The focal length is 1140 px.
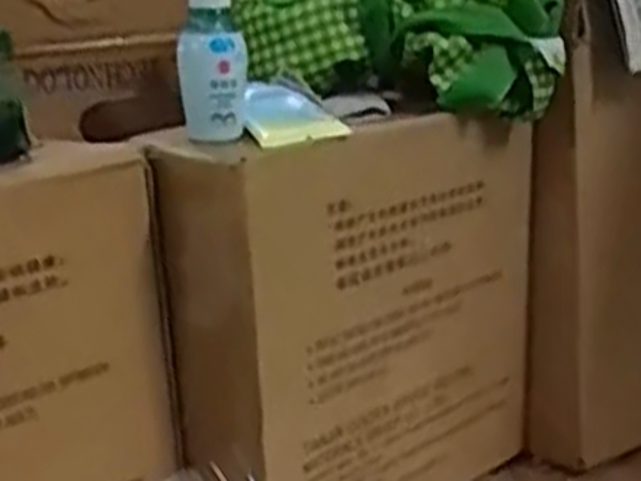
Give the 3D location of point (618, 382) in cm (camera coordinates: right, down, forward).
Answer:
(23.2, 11.1, 87.7)

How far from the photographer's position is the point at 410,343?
2.451 ft

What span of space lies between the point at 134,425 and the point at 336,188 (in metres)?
0.18

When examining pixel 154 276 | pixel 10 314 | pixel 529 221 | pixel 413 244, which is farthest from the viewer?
pixel 529 221

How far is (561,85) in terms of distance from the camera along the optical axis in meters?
0.78

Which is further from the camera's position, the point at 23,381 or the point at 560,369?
the point at 560,369

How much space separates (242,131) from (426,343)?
19.4cm

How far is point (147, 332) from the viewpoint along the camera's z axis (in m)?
0.66

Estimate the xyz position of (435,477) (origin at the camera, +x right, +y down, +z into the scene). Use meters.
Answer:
(0.081, 0.166, 0.787)

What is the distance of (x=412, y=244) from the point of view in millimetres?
730

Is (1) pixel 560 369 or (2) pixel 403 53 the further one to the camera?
(1) pixel 560 369

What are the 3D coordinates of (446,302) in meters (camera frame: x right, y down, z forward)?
(0.086, 0.042, 0.768)

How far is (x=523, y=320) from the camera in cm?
83.7

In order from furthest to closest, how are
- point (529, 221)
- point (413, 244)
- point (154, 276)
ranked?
point (529, 221) > point (413, 244) > point (154, 276)

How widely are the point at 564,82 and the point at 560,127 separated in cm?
3.5

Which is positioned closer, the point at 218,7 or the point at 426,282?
the point at 218,7

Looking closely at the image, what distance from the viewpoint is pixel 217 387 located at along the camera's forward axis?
0.68 m

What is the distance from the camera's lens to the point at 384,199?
27.81 inches

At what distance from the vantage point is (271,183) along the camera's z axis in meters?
0.62

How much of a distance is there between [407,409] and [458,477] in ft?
0.31

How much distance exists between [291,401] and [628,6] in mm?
357

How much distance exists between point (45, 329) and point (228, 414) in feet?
0.41

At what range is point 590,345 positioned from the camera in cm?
84.9
